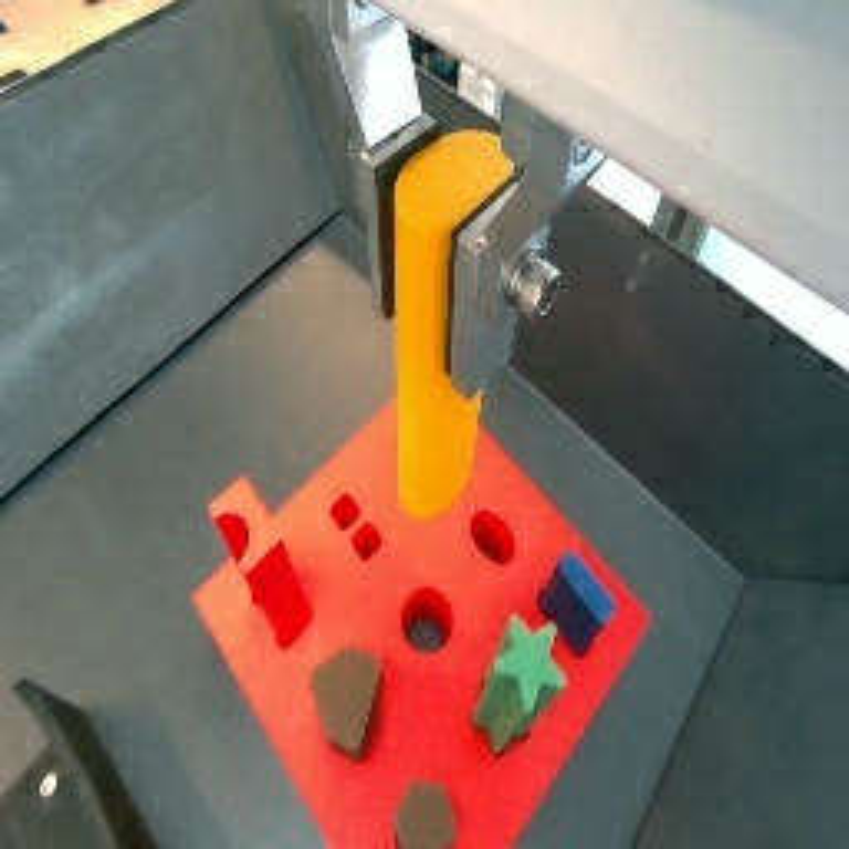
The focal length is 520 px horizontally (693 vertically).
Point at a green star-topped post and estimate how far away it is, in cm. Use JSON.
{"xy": [522, 678], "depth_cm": 24.7}
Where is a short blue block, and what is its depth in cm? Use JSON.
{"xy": [572, 598], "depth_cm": 32.5}
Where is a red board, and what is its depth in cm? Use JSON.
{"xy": [422, 731], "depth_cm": 32.9}
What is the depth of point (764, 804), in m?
0.314
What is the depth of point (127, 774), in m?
0.360
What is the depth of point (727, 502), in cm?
41.8
